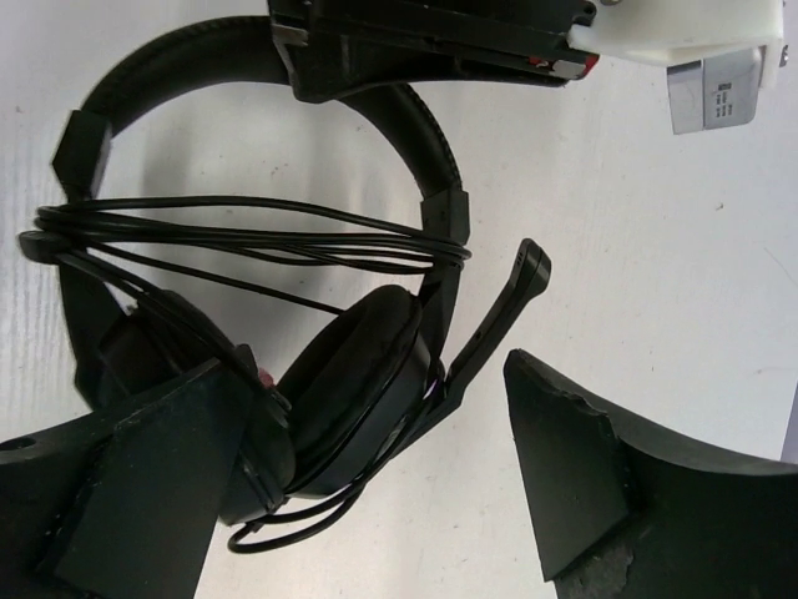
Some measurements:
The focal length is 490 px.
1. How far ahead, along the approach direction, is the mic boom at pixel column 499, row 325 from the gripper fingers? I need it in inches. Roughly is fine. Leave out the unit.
1
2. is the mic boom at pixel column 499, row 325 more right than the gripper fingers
yes
